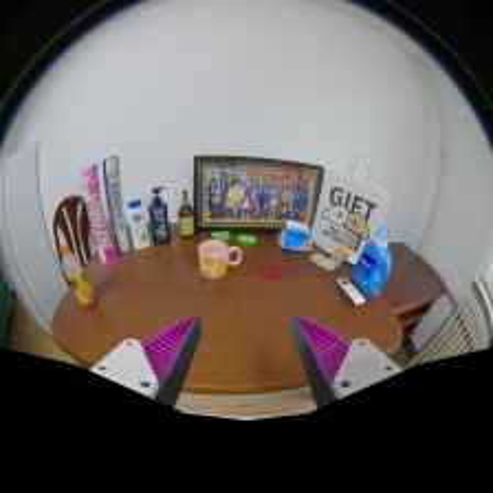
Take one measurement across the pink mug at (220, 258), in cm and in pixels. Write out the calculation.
Physical span ≈ 11.1 cm
Endpoints: (220, 243), (220, 276)
Apparent span = 276 − 243 = 33 px
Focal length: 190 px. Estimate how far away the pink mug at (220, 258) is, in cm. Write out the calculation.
Distance = focal length × physical span ÷ apparent span = 190 × 11.1 ÷ 33 = 63.9 cm
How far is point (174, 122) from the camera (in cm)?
70.7
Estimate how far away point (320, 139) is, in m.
0.82
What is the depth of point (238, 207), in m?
0.89
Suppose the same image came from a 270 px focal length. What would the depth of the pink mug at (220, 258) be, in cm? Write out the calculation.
Distance = focal length × physical span ÷ apparent span = 270 × 11.1 ÷ 33 = 90.8 cm
